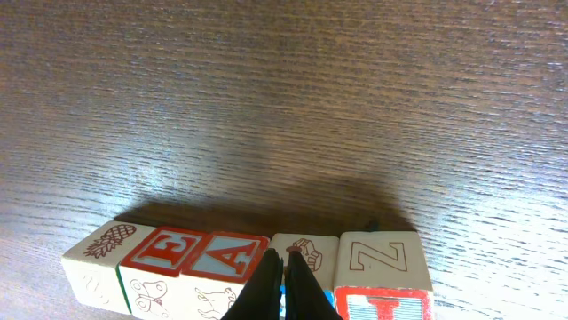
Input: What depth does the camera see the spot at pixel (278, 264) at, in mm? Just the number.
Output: 84
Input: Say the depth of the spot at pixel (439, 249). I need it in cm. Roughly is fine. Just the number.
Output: 11
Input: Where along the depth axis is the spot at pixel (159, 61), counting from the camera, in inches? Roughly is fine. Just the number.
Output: 4
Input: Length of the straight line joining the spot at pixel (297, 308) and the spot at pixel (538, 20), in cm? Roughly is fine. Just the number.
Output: 10
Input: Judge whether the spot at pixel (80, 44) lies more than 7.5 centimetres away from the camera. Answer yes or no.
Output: yes
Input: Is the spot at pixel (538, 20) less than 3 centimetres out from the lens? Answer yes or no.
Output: no
